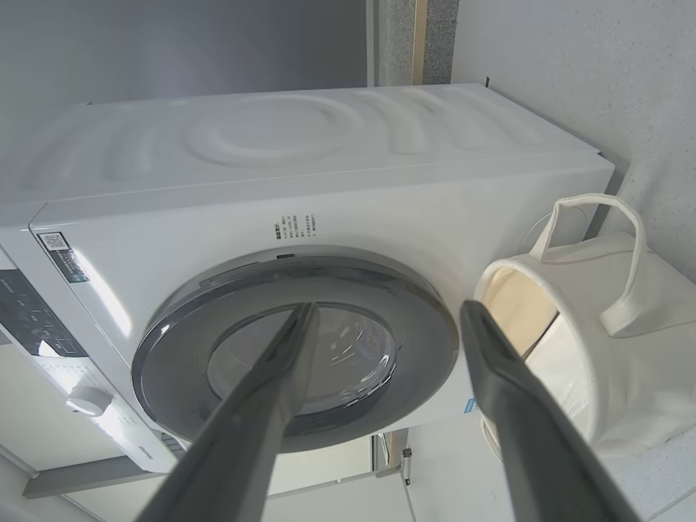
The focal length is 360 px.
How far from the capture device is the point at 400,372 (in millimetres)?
620

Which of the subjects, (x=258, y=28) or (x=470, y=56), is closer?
(x=470, y=56)

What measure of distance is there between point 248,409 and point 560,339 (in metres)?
0.582

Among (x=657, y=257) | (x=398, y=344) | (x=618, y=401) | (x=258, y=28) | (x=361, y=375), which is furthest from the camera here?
(x=258, y=28)

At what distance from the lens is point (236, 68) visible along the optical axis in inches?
46.25

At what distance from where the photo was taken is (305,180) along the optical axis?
0.437 m

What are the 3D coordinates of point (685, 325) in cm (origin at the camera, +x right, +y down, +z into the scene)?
(34.4, 6.7, 32.2)

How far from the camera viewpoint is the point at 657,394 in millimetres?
307

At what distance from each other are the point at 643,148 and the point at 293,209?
1.549ft

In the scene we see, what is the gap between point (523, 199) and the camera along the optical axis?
0.457 metres

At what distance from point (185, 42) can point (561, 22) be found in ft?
3.433

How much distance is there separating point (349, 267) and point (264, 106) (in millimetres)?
399

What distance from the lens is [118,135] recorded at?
1.900 feet

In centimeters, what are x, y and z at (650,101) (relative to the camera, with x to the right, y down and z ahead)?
(39.5, -21.1, 41.6)

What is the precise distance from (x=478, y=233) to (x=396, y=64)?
0.758m

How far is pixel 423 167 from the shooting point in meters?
0.454

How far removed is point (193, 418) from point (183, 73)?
1.036 meters

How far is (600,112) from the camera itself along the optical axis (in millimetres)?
500

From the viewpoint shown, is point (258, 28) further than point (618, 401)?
Yes

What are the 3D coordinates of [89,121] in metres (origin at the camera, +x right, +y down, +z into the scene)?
(-0.436, -0.236, 0.641)

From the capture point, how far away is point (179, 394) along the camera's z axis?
1.818 ft

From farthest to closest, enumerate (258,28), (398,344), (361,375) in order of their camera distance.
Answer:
(258,28)
(361,375)
(398,344)

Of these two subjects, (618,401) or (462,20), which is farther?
(462,20)
